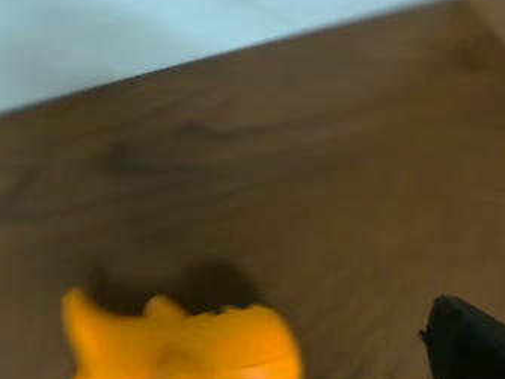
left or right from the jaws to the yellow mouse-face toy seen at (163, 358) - Left.
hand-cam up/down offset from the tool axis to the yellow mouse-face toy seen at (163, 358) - Down by 16 cm.
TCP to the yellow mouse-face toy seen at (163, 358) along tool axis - 14 cm.
